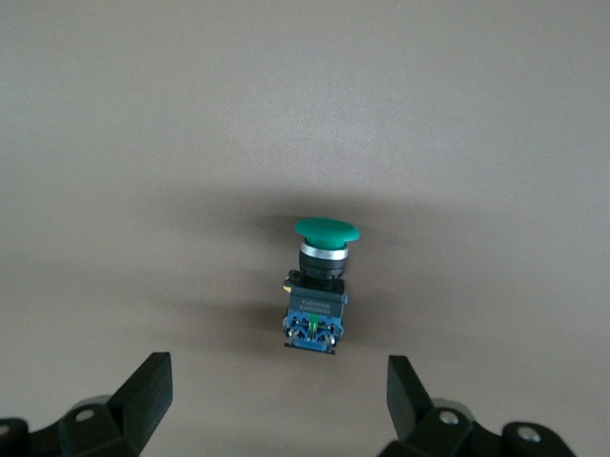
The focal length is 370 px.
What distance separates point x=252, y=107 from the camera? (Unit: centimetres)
23.2 centimetres
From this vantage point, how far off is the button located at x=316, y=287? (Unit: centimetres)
22.3 centimetres
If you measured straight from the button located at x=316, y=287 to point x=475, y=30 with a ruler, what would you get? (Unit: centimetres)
17.8 centimetres
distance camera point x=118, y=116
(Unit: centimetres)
24.0 centimetres
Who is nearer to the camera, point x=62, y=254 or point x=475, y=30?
point x=475, y=30
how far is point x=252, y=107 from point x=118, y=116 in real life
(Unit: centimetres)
8.9 centimetres
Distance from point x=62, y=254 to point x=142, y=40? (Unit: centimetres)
15.7 centimetres
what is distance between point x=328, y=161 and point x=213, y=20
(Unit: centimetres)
11.2 centimetres
